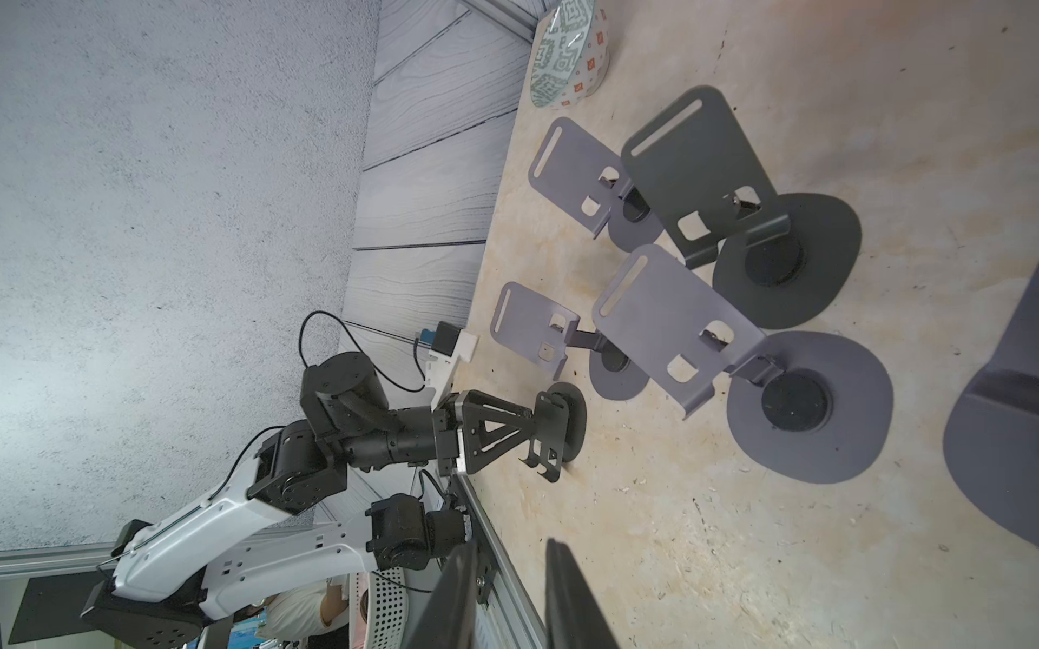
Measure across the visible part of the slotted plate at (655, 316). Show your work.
Real size ≈ 5.7 cm
Edge pixels: (635, 363), (709, 286)
Apparent size = √((709 − 635)² + (363 − 286)²) = 107 px
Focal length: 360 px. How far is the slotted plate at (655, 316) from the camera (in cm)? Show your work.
Depth = focal length × real size / apparent size = 360 × 5.7 / 107 = 19.2 cm
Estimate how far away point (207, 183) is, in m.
0.541
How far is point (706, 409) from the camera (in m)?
0.272
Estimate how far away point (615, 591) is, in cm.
32.3
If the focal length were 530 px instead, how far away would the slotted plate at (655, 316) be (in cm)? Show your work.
Depth = focal length × real size / apparent size = 530 × 5.7 / 107 = 28.2 cm
